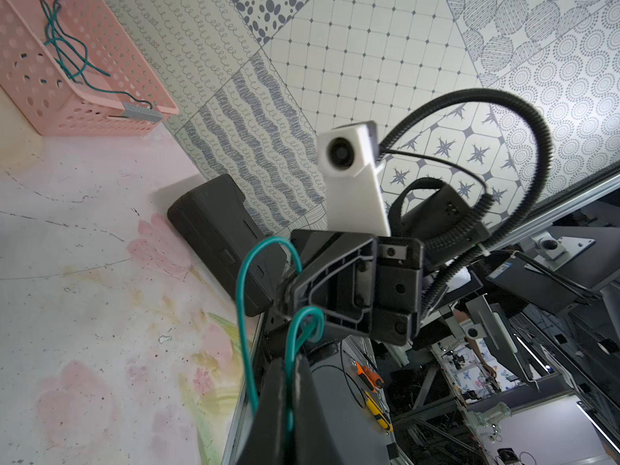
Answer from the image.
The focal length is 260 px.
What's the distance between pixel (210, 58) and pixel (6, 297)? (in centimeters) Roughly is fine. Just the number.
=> 56
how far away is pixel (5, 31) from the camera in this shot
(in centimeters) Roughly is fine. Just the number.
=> 25
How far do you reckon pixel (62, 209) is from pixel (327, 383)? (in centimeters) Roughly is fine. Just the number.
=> 56
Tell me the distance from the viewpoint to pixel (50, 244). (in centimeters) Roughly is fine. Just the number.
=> 24
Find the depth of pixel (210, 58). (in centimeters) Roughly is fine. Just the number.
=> 57
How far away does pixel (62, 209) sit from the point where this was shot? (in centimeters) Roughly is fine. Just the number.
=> 27
